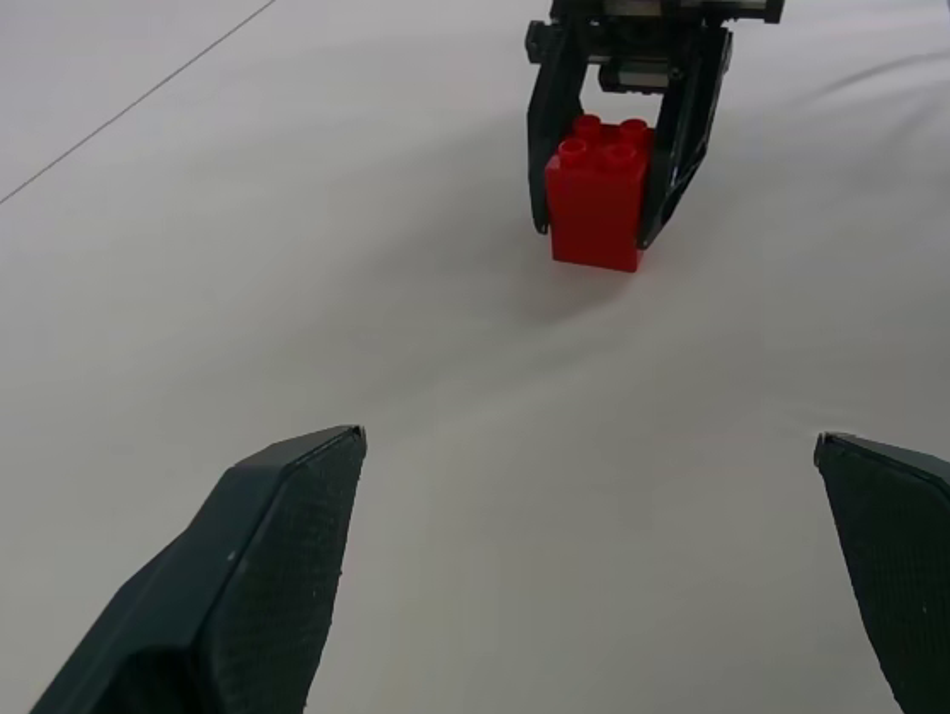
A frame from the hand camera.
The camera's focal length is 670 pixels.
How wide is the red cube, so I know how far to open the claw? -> About 3 centimetres, judging by the image.
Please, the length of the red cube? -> I'd guess 5 centimetres.
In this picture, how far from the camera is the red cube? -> Roughly 22 centimetres.
